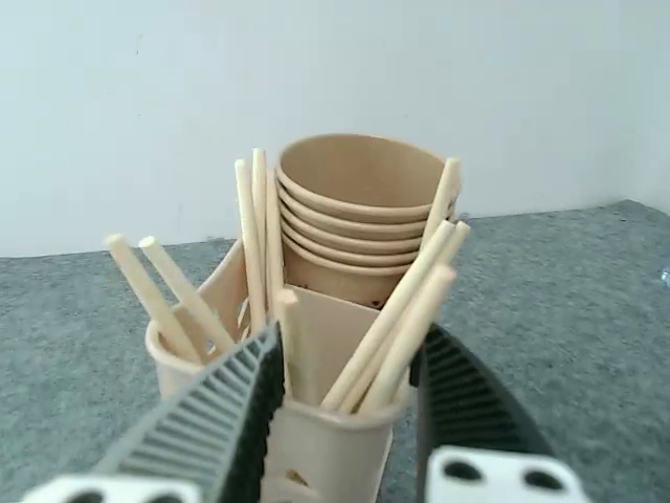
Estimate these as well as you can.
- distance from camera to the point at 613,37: 53.5 cm
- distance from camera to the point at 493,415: 9.0 cm
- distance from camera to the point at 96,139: 43.6 cm
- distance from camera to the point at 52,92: 40.5 cm
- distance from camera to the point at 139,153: 45.2 cm
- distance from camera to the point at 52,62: 39.2 cm
